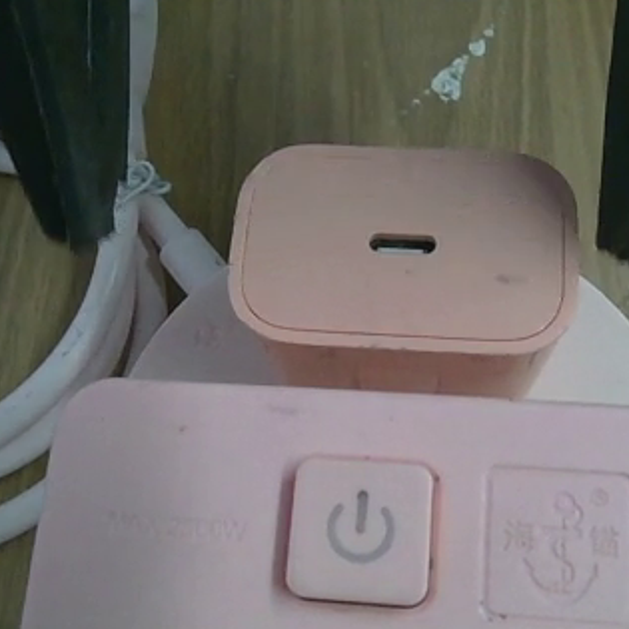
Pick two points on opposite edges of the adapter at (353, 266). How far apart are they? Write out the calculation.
Actual size ≈ 4.2 cm
Endpoints: (230, 261), (577, 277)
Size in pixels = √((577 - 230)² + (277 - 261)²) = 347 px
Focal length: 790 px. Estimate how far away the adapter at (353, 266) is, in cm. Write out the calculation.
Distance from the camera = focal length · actual size / size in pixels = 790 · 4.2 / 347 = 9.6 cm
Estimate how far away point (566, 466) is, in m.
0.069
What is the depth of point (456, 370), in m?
0.096
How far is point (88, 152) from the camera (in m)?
0.085
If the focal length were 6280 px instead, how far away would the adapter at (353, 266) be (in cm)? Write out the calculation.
Distance from the camera = focal length · actual size / size in pixels = 6280 · 4.2 / 347 = 76.0 cm
